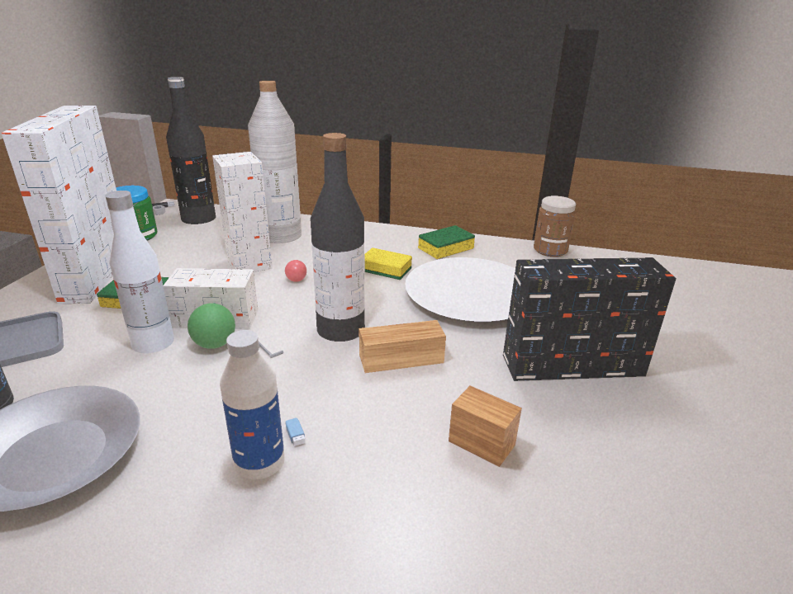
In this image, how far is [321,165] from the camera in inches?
185.65

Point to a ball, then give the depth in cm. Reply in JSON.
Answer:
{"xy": [211, 325], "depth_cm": 77.4}

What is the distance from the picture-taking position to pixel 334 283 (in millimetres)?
786

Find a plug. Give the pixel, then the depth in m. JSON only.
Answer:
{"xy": [295, 431], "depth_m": 0.650}

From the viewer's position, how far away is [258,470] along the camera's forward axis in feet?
1.955

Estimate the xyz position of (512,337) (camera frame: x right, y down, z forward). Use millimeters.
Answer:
(161, 57, 762)

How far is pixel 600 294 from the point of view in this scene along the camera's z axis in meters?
0.702

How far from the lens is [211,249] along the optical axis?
1112mm

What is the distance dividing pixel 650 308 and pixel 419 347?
0.311 meters

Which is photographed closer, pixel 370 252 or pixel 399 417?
pixel 399 417

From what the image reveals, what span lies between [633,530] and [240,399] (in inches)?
16.41

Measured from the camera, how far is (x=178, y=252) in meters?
1.098

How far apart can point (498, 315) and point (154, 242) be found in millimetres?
725

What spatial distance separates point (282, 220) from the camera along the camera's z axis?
1.123 m

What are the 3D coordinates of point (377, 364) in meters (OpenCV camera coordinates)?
(-0.026, 0.094, 0.768)

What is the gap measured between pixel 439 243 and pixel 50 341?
0.680 m

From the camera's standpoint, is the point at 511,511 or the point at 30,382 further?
the point at 30,382

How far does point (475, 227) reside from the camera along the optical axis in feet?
11.754

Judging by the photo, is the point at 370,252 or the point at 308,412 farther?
the point at 370,252
